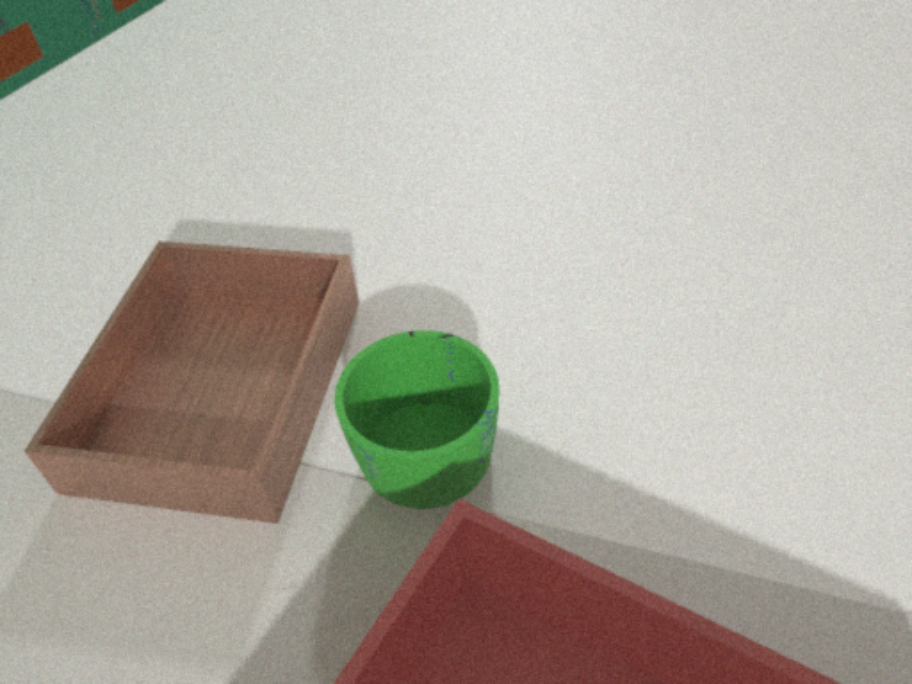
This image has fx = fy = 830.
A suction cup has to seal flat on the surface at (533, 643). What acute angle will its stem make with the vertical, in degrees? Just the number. 0
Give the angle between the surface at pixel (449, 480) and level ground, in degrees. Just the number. 83
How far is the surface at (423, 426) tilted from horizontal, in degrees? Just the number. 0
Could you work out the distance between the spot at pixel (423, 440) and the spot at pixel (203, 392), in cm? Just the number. 9
